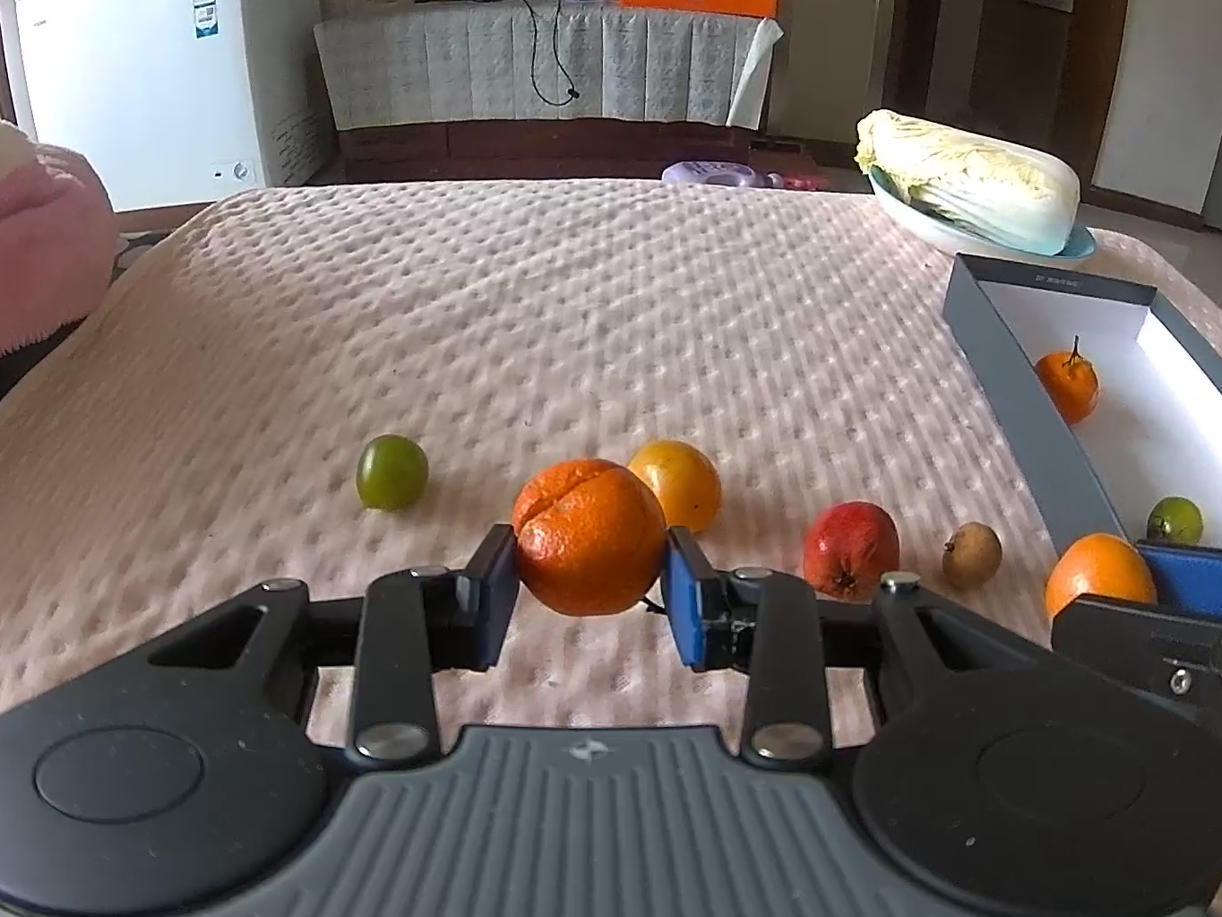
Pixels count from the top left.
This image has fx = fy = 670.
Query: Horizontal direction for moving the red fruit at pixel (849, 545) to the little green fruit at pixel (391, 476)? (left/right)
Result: Left.
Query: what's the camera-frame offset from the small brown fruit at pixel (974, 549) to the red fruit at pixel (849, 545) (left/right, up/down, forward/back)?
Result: Left: 0.054 meters / up: 0.007 meters / back: 0.005 meters.
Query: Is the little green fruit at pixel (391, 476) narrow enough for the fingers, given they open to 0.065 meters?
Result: Yes.
